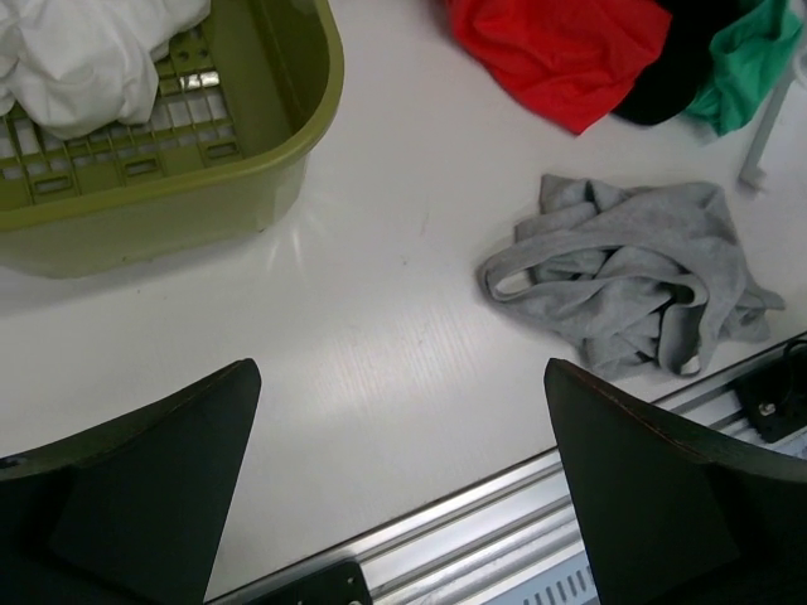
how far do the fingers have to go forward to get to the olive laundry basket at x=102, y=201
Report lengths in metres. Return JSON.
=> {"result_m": 0.11}
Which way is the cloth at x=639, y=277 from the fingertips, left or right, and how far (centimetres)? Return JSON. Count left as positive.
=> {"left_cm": -21}
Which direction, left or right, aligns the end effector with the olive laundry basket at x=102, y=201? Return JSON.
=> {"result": "left"}
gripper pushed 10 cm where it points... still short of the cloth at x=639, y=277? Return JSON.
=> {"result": true}
